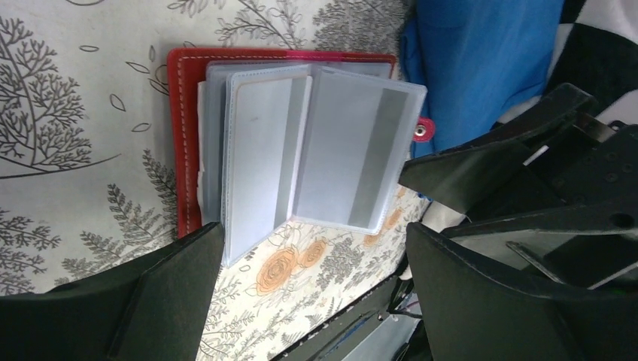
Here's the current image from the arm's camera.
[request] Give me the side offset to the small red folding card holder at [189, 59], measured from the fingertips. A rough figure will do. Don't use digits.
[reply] Left by five centimetres.
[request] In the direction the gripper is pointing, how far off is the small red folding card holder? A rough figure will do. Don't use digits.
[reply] Three centimetres.
